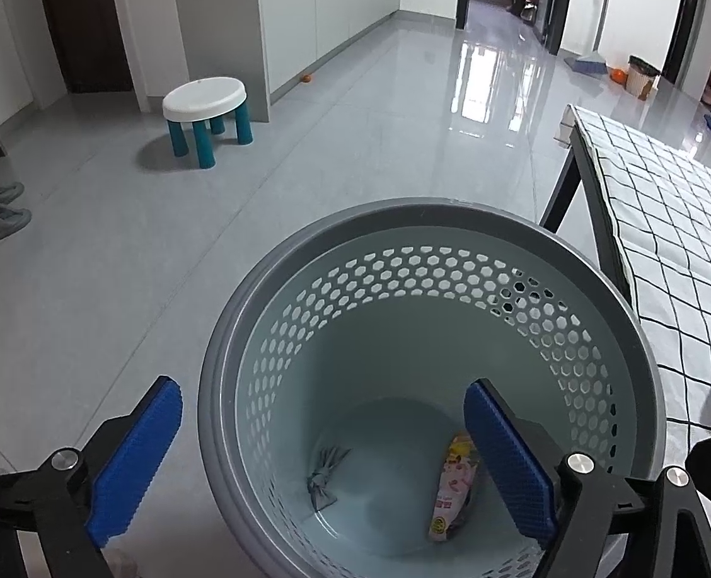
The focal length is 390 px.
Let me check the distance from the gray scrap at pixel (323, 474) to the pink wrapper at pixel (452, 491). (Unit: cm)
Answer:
13.6 cm
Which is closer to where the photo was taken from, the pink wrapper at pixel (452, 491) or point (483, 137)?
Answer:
The pink wrapper at pixel (452, 491)
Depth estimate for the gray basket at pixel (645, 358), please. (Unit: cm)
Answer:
18.5 cm
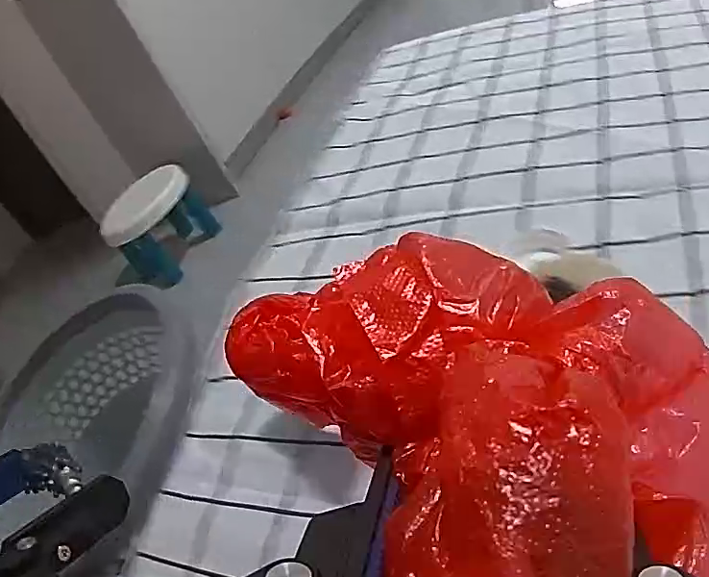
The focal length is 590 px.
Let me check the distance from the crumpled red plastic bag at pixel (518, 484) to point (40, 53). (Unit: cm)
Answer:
176.2 cm
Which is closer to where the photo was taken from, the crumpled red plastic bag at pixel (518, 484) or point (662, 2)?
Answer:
The crumpled red plastic bag at pixel (518, 484)
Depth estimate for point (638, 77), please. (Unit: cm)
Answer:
38.8 cm
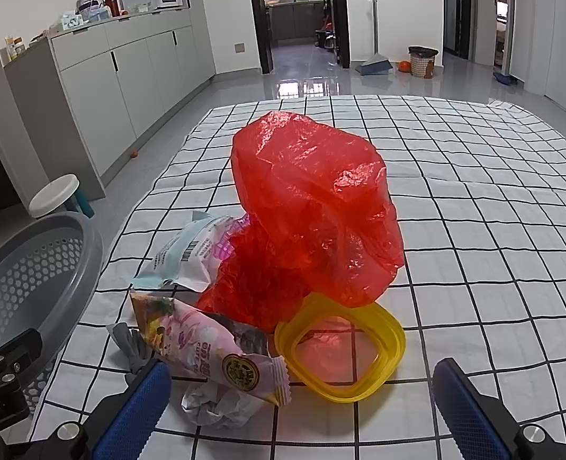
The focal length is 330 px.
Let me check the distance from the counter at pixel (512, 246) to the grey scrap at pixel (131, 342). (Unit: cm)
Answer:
32.8 cm
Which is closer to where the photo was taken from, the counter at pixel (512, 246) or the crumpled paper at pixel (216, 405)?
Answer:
The crumpled paper
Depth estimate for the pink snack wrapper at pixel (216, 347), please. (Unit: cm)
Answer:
14.5 cm
